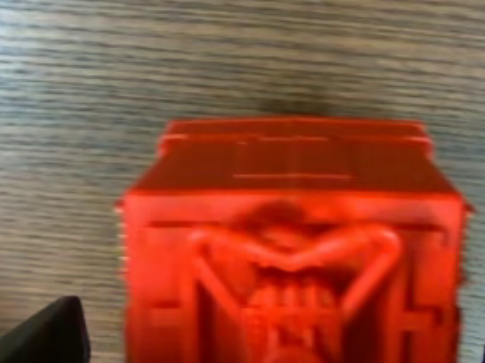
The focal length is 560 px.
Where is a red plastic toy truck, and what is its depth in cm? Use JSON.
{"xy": [295, 211], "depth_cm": 7.1}
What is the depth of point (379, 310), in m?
0.071
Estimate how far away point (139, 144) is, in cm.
13.7
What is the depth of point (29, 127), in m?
0.136
